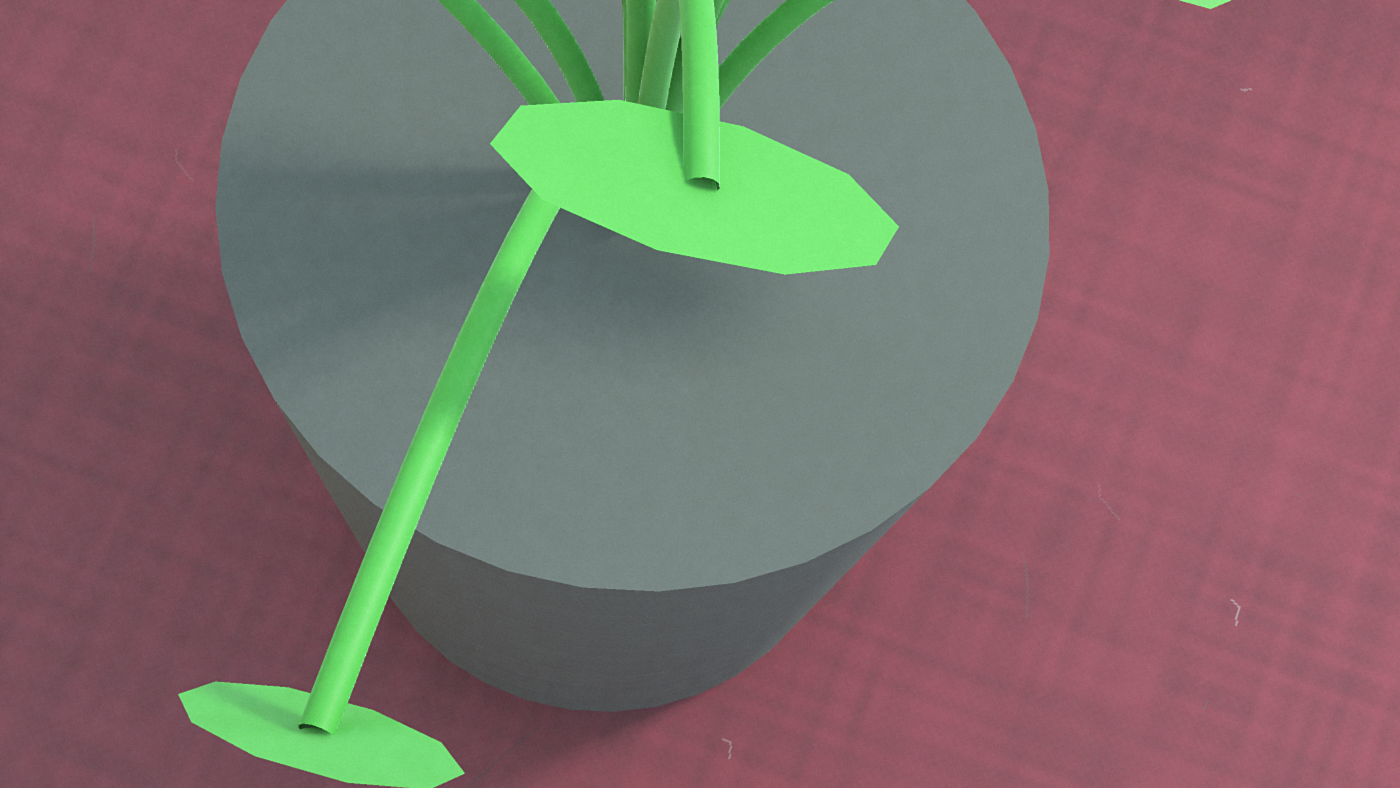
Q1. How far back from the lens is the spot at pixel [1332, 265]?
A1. 65.5 centimetres.

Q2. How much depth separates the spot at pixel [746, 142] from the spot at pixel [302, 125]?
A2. 14.9 centimetres.

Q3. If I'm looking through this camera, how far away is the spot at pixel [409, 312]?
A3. 51.3 centimetres.

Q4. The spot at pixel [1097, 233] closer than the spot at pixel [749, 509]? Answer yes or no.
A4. No.

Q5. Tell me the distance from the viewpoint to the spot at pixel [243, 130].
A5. 52.2 centimetres.

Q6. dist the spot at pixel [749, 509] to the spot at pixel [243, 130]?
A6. 9.7 centimetres.

